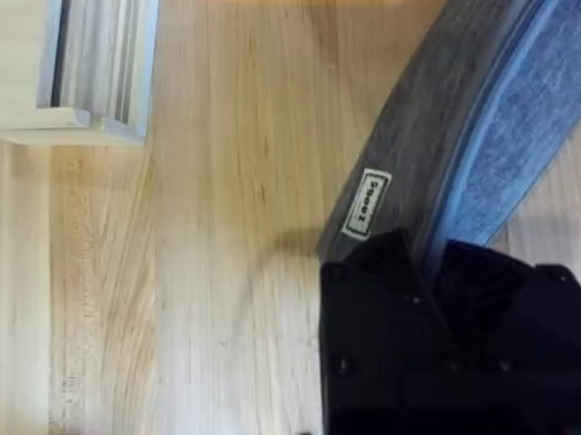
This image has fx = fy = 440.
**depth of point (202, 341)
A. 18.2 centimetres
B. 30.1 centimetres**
B

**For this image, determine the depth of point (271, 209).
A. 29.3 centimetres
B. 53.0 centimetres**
A

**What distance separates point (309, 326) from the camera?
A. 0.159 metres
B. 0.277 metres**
B

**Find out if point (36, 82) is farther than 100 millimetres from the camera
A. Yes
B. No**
A

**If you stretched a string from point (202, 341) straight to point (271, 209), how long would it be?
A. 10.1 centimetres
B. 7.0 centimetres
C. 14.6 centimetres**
A

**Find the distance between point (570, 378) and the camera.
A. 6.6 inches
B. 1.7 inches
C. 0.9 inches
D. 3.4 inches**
D

